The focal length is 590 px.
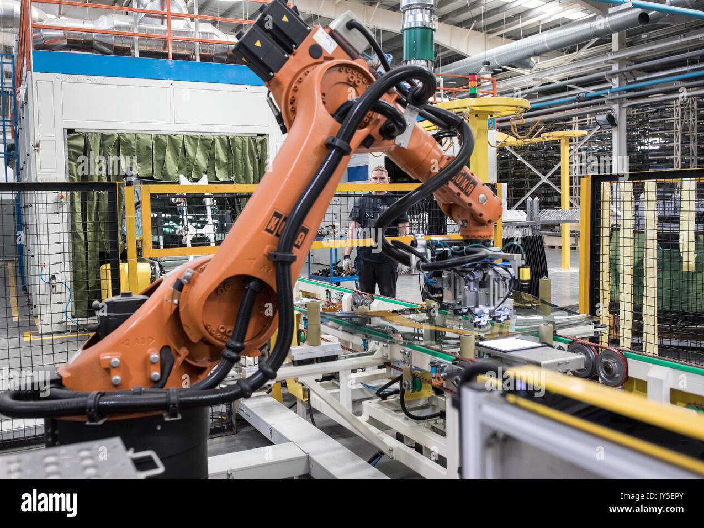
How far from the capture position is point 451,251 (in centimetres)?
328

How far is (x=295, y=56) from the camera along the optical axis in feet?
8.09

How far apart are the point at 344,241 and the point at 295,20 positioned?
212cm

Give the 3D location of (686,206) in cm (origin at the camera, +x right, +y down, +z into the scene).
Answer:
(251, -43, 441)

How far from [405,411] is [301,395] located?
121 centimetres

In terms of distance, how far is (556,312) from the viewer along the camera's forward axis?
3538 mm

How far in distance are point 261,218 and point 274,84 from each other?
2.14 feet

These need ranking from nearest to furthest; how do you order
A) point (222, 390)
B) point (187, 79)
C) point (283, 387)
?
point (222, 390), point (283, 387), point (187, 79)

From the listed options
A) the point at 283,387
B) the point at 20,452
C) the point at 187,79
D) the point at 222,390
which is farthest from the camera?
the point at 187,79

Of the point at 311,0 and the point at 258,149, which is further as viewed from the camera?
the point at 311,0

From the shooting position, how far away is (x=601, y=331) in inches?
132

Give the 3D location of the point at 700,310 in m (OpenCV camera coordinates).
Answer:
(3.29, 0.44, 5.55)

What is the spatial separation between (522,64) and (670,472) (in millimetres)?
12411

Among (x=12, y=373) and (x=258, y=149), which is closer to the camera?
(x=12, y=373)

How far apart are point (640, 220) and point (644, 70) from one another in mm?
8061

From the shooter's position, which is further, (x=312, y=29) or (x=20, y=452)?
(x=20, y=452)

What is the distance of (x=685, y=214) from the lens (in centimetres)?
441

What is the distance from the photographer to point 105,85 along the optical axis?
6958mm

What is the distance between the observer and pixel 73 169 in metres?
7.09

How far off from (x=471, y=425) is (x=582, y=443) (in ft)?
0.57

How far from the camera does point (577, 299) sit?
8858 mm

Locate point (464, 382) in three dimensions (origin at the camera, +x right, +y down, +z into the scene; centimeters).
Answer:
(20, 21, 105)

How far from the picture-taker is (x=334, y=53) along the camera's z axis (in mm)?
2525
